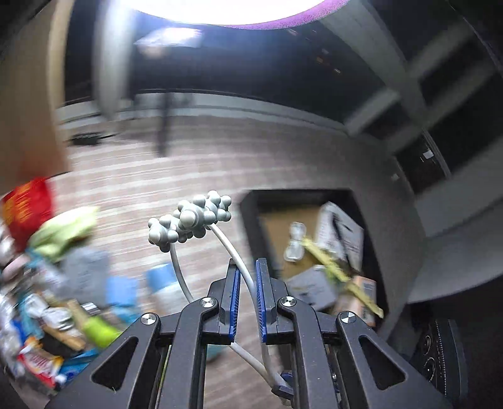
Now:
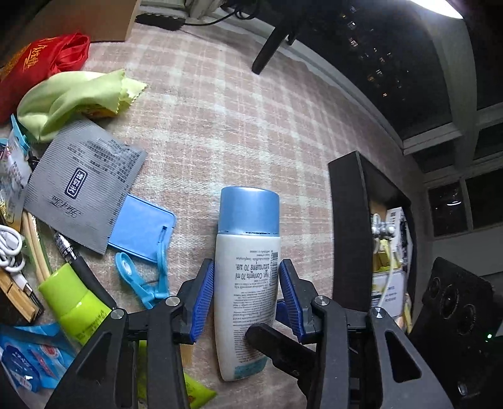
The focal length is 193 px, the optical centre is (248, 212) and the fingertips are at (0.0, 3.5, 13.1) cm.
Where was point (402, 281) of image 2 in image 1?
[324, 277]
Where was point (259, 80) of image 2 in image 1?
[167, 162]
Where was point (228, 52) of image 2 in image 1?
[138, 147]
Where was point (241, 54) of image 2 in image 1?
[148, 143]
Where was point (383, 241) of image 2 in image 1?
[308, 245]
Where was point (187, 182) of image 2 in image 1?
[137, 260]
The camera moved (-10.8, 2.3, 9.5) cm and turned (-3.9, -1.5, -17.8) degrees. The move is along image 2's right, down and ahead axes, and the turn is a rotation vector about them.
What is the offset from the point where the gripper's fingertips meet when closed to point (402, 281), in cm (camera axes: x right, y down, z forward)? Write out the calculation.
Same point in image 1: (324, 277)
Lens distortion: too large to triangulate
Estimated depth ≈ 18.5 cm
Right of the camera ≈ 20.8 cm
Down from the camera ≈ 9.3 cm
Offset = (right, down, depth) − fingertips = (20.8, 9.3, 18.5) − (0.0, 3.5, 13.1) = (20.8, 5.8, 5.4) cm
Would closing now pinch that exact spot? no
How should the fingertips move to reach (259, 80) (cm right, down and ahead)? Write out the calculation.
Same point in image 1: (167, 162)
Lens distortion: too large to triangulate
Estimated depth ≈ 20.0 cm
Right of the camera ≈ 1.5 cm
Down from the camera ≈ -16.5 cm
Offset = (right, down, depth) − fingertips = (1.5, -16.5, 20.0) − (0.0, 3.5, 13.1) = (1.5, -20.0, 6.9) cm
Would closing now pinch that exact spot? no
